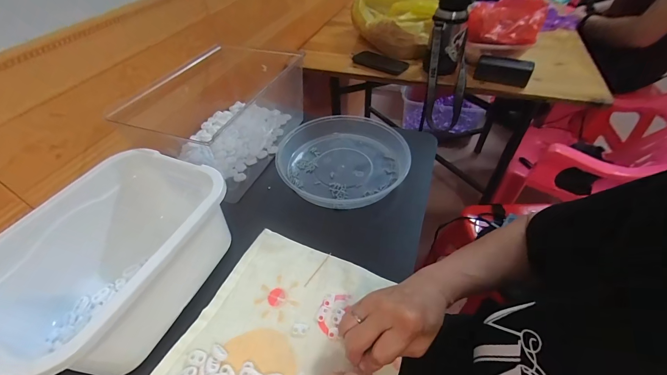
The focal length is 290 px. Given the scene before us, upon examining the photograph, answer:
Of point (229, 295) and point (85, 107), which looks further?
point (85, 107)

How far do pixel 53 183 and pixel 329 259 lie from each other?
1.337 ft

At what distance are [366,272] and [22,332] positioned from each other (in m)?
0.405

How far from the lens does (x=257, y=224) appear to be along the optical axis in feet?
1.568

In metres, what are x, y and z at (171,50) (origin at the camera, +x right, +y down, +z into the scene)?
(-0.308, -0.261, 0.556)

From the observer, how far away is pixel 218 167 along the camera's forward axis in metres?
0.543

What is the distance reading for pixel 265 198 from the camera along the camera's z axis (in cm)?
50.9

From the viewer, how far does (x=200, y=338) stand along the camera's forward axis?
35.0 cm

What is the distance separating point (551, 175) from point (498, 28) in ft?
1.867

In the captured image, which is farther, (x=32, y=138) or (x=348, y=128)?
(x=348, y=128)

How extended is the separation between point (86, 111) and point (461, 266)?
0.574 metres

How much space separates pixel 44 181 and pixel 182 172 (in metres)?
0.193

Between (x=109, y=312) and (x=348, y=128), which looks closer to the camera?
(x=109, y=312)

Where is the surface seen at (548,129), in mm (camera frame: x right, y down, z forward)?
(963, -260, 1310)

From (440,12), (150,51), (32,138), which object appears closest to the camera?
(32,138)

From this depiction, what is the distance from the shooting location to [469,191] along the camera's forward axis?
5.062ft

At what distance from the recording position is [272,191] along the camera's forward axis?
0.522 m

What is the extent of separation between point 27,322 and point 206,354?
21.2 centimetres

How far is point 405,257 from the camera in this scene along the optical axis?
1.590 feet

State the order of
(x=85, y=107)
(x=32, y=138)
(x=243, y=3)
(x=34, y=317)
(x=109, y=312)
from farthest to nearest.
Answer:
1. (x=243, y=3)
2. (x=85, y=107)
3. (x=32, y=138)
4. (x=34, y=317)
5. (x=109, y=312)

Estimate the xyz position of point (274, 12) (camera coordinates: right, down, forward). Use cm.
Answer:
(-18.8, -55.5, 92.7)

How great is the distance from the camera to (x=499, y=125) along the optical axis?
5.465 feet

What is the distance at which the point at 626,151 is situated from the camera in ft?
3.787
